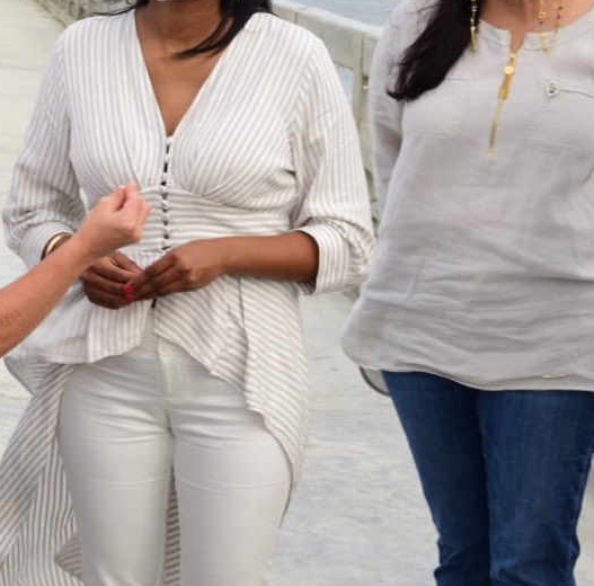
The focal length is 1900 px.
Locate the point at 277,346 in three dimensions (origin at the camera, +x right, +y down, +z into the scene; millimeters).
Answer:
(-34, 96, 3431)

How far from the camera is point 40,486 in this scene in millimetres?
3575

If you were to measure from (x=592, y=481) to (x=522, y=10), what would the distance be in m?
2.65

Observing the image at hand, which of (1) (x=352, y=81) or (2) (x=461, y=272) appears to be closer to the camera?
(2) (x=461, y=272)

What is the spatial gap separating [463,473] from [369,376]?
0.36 meters

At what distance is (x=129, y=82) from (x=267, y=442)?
0.69 m

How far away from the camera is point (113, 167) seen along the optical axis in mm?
3414

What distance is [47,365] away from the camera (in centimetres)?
348

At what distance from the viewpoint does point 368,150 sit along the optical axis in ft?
28.7

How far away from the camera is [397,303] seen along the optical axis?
371cm

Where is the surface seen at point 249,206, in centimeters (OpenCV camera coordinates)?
(-9, -16, 343)

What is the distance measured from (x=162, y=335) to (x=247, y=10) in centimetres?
63

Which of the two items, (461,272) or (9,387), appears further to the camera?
(9,387)

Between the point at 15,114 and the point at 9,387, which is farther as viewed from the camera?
the point at 15,114

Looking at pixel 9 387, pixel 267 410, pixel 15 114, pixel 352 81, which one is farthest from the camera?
pixel 15 114

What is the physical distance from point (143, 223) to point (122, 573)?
2.51 ft

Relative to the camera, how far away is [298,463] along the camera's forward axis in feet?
11.3

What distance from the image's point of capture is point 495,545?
11.9 feet

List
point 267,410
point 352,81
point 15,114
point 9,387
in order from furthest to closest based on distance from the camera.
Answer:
1. point 15,114
2. point 352,81
3. point 9,387
4. point 267,410

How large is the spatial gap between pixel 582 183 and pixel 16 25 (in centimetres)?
2231

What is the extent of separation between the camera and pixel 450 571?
12.4ft

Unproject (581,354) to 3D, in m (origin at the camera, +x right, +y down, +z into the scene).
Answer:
(0.54, 0.12, 3.57)

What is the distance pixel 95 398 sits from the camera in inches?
135
